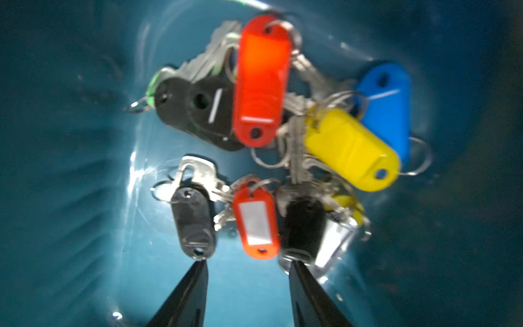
Question: If some code reports x(the yellow-tagged key near (344,144)) > x(the black-tagged key near (191,209)) for this photo, which way across the image, right or left, does its x-axis run?
Answer: Right

Question: Suppose someone at the camera is told the yellow-tagged key near (344,144) is rightward of the red fob near (265,43). Were they told the truth?
Answer: Yes

Question: A rope from the camera is just long enough to reach the red fob near (265,43). Would it reach the black-tagged key near (191,209) too?
Answer: No

Question: When a scanner sweeps this picture from top to bottom, does it reach the red fob near (265,43) earlier than the yellow-tagged key near (344,144)?
Answer: Yes

Question: Advising a photographer using on-camera flash on two matching objects: which risks being underexposed, the red fob near (265,43) or the black-tagged key near (191,209)?
Answer: The black-tagged key

